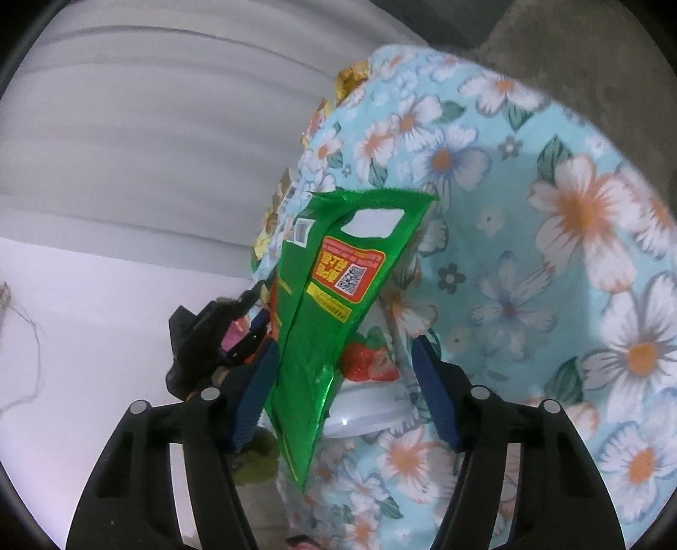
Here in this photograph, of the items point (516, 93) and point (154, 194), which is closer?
point (516, 93)

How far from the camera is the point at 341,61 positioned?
0.698 meters

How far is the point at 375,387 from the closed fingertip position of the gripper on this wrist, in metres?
0.029

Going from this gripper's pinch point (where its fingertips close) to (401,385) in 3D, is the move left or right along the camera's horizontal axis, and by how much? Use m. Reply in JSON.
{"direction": "right", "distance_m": 0.032}

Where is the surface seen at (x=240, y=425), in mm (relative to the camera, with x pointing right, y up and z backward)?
(-32, -45, -66)

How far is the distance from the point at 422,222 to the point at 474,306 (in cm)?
6.5

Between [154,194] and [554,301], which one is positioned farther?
[154,194]

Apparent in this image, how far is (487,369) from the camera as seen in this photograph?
4.24 inches

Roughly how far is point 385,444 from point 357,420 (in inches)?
1.73

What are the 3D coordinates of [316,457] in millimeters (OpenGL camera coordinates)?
(-28, -171, -204)

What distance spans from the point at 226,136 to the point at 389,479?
1.075 m

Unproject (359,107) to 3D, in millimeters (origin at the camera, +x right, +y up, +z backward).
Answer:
(16, 192, -246)

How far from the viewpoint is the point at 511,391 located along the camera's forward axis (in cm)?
9.5

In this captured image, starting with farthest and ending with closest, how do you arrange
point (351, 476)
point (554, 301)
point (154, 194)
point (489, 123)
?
point (154, 194) → point (351, 476) → point (489, 123) → point (554, 301)

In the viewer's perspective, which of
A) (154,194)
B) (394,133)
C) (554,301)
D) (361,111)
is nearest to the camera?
(554,301)

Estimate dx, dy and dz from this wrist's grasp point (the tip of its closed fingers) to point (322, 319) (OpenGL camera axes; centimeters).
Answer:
(-1.4, 1.5, -0.7)

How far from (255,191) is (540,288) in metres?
1.125

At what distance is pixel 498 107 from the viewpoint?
0.116m

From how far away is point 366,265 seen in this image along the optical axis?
0.123 metres

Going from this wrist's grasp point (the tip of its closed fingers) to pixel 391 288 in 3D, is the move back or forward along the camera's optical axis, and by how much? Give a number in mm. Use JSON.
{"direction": "forward", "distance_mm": 43}

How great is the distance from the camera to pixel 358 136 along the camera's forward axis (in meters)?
0.239

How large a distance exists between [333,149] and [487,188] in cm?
20.2

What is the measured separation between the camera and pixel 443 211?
14.7cm

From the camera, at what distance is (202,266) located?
3.537ft

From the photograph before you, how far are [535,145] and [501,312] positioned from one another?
9.2 centimetres

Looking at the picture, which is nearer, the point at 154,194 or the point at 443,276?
the point at 443,276

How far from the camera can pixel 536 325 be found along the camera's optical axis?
0.093 m
